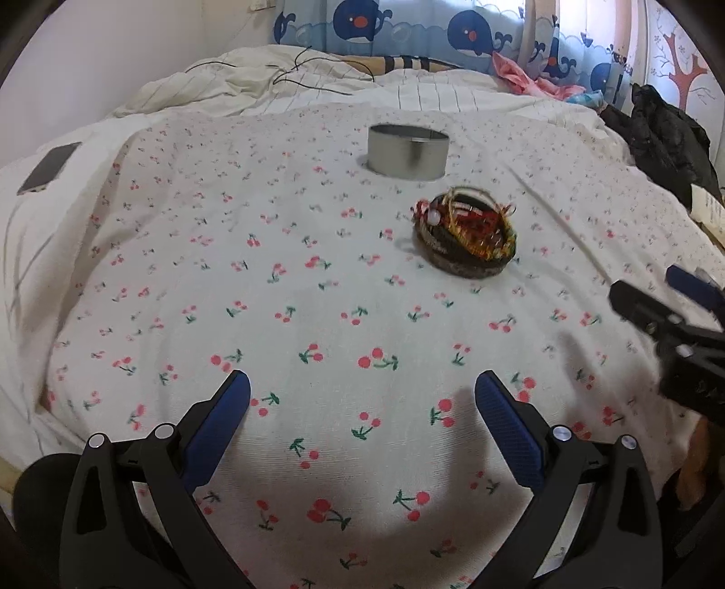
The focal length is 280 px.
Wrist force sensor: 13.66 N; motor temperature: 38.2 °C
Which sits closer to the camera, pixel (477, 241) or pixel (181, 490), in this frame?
Pixel (181, 490) is closer.

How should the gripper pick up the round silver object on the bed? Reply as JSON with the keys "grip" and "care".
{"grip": "close the jaws gently on opposite sides of it", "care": "avoid squeezing hard, and lift slowly so the cloth is not dragged"}

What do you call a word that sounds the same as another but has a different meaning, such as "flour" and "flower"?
A homophone

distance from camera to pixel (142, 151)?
I'd estimate 0.265 m.

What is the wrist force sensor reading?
The wrist force sensor reads 13.66 N.

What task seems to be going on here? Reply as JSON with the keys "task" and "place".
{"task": "probably picking up or moving small items with grippers", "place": "on top of a bed"}

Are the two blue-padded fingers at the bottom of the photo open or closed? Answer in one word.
Open

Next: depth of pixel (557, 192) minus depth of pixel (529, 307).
Pixel (557, 192) is 0.105 m farther back.

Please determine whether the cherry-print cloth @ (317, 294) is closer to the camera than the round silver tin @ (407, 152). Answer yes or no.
yes

